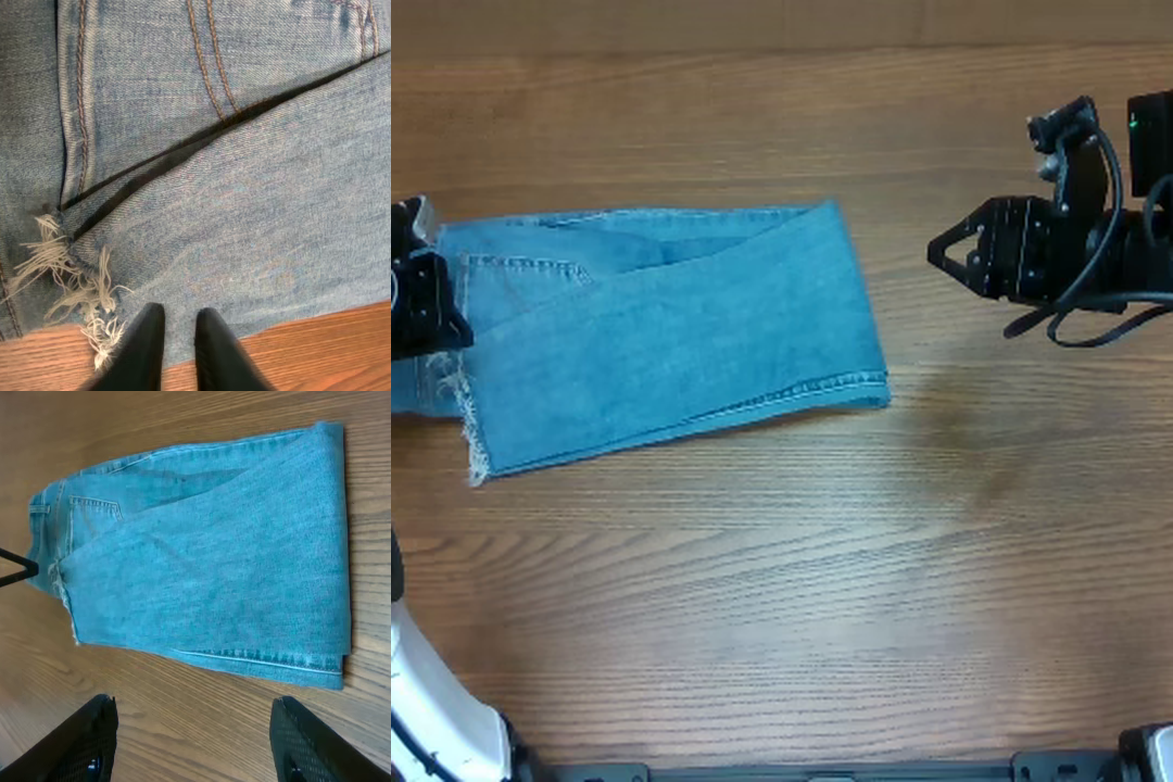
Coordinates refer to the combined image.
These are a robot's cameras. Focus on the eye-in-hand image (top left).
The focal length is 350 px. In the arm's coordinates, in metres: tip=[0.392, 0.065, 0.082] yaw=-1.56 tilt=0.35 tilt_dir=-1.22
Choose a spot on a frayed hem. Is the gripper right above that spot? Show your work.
Frayed hem: pixel (69, 276)
Going straight down, the gripper lands at: (124, 209)
Gap right in the image ~ -0.029 m
Gap up in the image ~ -0.032 m
Image right, in the arm's axes = (cos(yaw), sin(yaw)) = (cos(-1.56), sin(-1.56)) = (0.011, -1.000)
Image up, in the arm's axes = (-sin(yaw), cos(yaw)) = (1.000, 0.011)
Move = gap right * image right + gap up * image up = -0.029 * (0.011, -1.000) + (-0.032) * (1.000, 0.011) = (-0.032, 0.029) m
Goal = tip + move = (0.392, 0.065) + (-0.032, 0.029) = (0.360, 0.094) m
Length of the move = sqrt((-0.032)**2 + 0.029**2) = 0.043 m
Lined up (within 0.02 m)? 0.043 >= 0.02, so no
